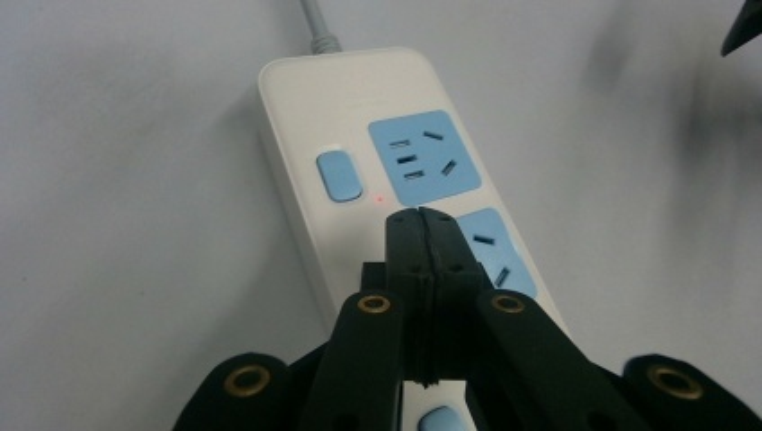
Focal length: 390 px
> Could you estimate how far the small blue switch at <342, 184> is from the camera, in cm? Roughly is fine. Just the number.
13
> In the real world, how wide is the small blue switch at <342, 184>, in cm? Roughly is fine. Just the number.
1
